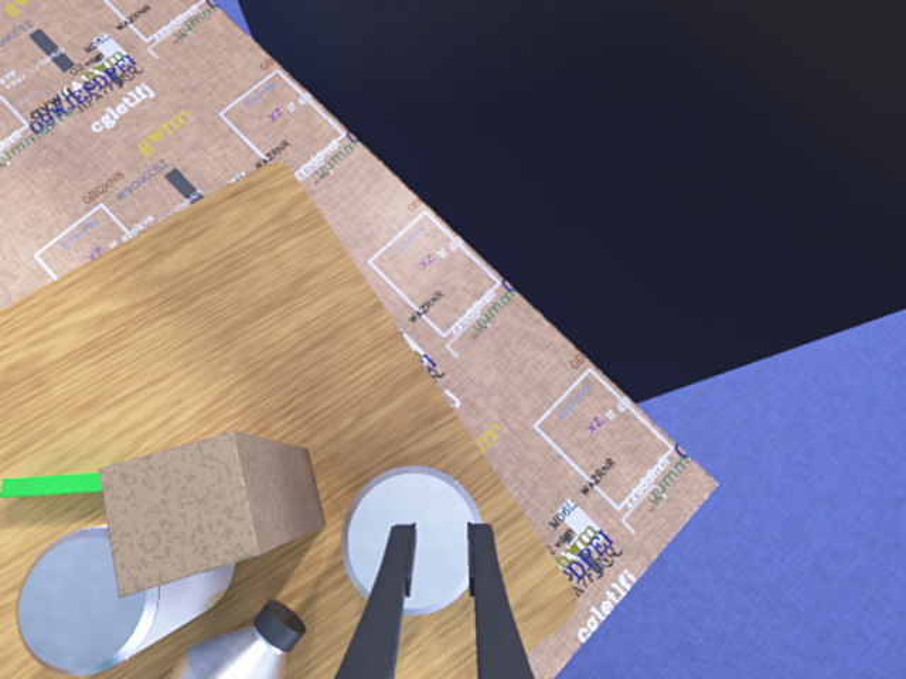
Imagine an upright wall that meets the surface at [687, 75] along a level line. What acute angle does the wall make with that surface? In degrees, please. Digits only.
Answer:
0
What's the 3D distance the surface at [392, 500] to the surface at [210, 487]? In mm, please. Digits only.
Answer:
93
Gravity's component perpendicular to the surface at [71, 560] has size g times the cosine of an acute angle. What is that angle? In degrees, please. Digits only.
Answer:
0
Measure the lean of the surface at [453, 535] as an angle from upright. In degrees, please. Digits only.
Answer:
90
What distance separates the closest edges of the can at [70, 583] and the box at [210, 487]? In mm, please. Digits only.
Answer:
5
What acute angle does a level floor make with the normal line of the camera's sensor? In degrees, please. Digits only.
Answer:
76
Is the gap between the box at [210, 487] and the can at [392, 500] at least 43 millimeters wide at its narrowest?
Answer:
no
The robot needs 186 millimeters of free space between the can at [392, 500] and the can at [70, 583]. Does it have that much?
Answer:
no
